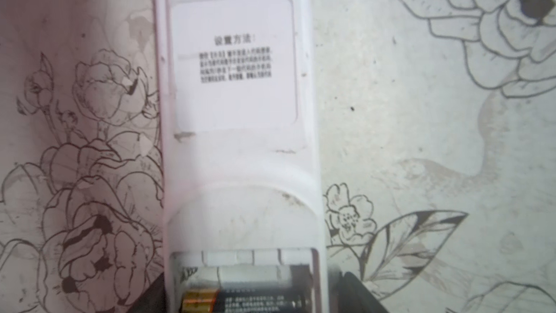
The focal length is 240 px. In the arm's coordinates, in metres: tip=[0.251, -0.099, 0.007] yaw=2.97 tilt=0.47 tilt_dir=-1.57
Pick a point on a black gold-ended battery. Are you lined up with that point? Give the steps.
Black gold-ended battery: pixel (209, 307)
Spot straight below the gripper: (254, 288)
Gap right in the picture: about -0.014 m
Gap up in the picture: about 0.003 m
Picture right, in the arm's axes = (cos(yaw), sin(yaw)) = (cos(2.97), sin(2.97)) = (-0.985, 0.171)
Picture up, in the arm's axes = (-sin(yaw), cos(yaw)) = (-0.171, -0.985)
Move = gap right * picture right + gap up * picture up = -0.014 * (-0.985, 0.171) + 0.003 * (-0.171, -0.985) = (0.013, -0.005) m
New position = tip + move = (0.251, -0.099) + (0.013, -0.005) = (0.264, -0.104) m
Length of the move = sqrt(0.013^2 + (-0.005)^2) = 0.014 m
Lined up (within 0.02 m)? 0.014 < 0.02, so yes
